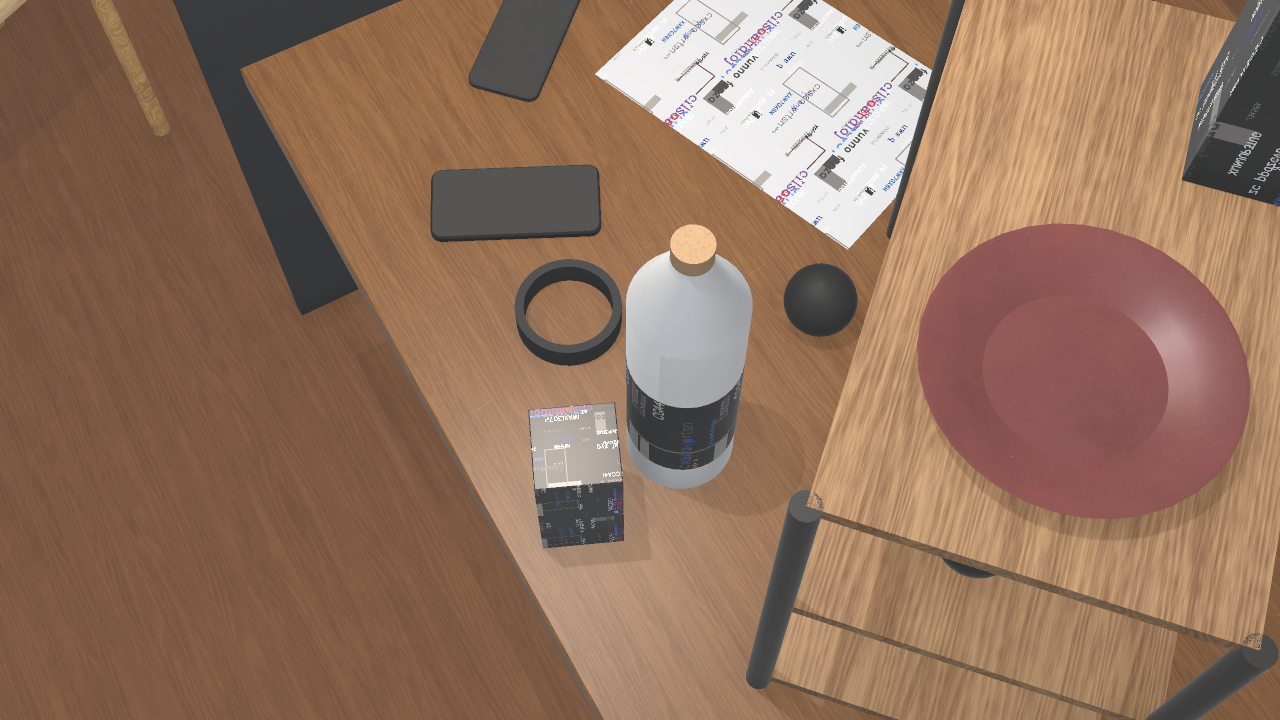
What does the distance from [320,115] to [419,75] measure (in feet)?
0.328

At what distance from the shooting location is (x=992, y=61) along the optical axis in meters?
0.990

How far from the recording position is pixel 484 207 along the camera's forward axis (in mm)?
1350

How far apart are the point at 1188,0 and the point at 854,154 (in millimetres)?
382

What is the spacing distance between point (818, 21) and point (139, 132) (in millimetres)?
1421

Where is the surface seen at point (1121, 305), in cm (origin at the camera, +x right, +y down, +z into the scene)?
(28.6, -3.2, 90.1)

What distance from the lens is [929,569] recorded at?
3.326 feet

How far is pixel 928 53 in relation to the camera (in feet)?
4.726

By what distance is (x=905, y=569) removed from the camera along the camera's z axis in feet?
3.326

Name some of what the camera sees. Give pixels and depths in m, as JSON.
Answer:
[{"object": "plate", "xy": [1083, 371], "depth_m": 0.883}]

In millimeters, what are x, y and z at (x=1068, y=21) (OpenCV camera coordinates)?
(284, -225, 1005)

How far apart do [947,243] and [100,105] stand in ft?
6.361

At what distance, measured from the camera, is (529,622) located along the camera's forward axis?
6.906 ft

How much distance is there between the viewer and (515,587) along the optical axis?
212.8 centimetres

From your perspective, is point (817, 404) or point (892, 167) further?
point (892, 167)

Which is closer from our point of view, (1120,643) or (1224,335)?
(1224,335)

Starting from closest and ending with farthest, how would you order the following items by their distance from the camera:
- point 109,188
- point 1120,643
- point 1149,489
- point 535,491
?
point 1149,489 → point 1120,643 → point 535,491 → point 109,188

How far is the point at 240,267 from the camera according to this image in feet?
7.747
